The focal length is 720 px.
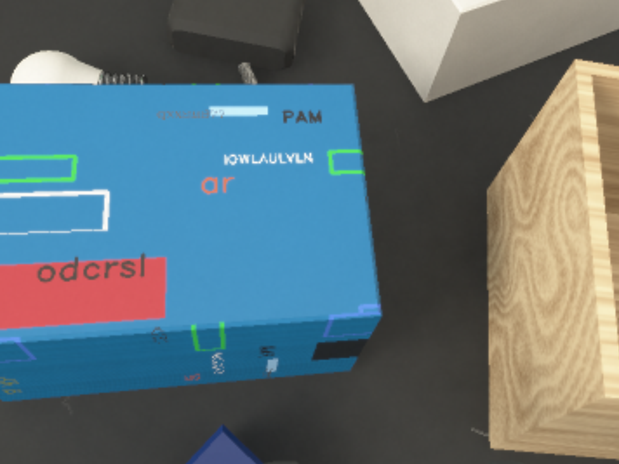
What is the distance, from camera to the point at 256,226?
15.5cm

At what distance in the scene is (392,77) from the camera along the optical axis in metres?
0.237

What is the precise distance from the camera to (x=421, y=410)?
0.638 ft

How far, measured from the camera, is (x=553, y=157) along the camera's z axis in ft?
0.546

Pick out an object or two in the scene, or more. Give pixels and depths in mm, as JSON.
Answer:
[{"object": "box", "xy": [155, 237], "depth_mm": 153}]

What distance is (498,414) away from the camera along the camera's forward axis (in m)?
0.188
